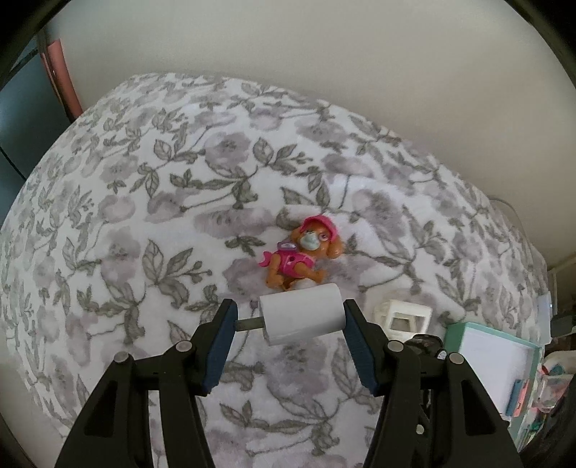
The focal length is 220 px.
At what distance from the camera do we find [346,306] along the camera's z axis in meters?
0.11

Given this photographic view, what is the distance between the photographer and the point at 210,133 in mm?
272

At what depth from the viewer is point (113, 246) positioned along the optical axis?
19.1cm

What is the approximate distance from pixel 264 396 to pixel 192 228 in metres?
0.17

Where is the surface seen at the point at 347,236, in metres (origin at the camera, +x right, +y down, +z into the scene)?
(0.063, -0.011, 0.223)

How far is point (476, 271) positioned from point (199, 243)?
1.160 ft

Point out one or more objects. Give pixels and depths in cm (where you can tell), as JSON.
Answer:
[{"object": "white charger plug", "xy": [302, 313], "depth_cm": 10.5}, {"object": "pink-and-orange toy pup", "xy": [300, 257], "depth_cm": 18.8}, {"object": "white fleece blanket", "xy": [143, 216], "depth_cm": 21.5}, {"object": "pink-edged dark panel", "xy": [57, 76]}, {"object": "plain pale wall", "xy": [324, 54]}]

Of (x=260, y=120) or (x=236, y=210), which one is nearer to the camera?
(x=236, y=210)

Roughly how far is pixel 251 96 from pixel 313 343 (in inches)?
15.08

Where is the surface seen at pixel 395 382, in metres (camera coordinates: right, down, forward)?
(0.033, 0.042, 0.053)

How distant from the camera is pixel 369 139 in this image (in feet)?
0.97

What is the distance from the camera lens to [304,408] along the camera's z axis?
16.0 centimetres

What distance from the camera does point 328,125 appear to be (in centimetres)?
29.7

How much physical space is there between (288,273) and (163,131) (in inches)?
11.50

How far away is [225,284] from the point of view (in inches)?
7.74

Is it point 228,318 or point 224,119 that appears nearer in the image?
point 228,318

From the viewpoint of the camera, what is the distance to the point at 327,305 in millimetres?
107
